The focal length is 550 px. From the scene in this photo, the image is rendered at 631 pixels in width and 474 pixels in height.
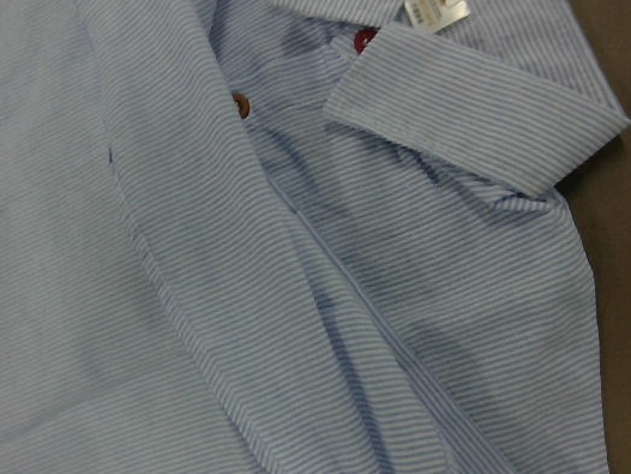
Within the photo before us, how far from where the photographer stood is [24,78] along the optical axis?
0.297m

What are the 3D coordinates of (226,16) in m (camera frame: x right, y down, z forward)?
(-0.044, -0.109, 0.271)

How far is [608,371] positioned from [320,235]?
12.7 centimetres

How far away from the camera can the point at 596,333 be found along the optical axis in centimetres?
22.1

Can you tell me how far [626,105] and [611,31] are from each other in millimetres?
32

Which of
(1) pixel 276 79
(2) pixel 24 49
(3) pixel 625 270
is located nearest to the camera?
(3) pixel 625 270

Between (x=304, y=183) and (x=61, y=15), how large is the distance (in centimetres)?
16.7

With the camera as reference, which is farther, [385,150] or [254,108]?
[254,108]

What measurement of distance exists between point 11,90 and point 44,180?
56mm

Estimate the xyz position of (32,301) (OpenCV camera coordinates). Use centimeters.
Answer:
(-14.3, 3.3, 27.7)

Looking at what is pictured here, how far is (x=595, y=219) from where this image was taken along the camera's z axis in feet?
0.746

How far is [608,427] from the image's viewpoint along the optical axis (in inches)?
8.72

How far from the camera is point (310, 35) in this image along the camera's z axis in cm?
25.7

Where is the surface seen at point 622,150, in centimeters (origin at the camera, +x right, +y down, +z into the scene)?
(12.4, -3.5, 22.7)

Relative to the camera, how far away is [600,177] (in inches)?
8.98

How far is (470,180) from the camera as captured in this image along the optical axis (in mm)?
230

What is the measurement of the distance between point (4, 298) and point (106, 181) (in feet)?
0.269

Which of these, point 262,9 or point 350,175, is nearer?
point 350,175

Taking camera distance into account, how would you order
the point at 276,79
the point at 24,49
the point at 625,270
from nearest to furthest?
the point at 625,270, the point at 276,79, the point at 24,49

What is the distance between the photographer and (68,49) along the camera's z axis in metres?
0.291

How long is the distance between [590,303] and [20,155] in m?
0.288

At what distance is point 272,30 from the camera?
0.262 metres
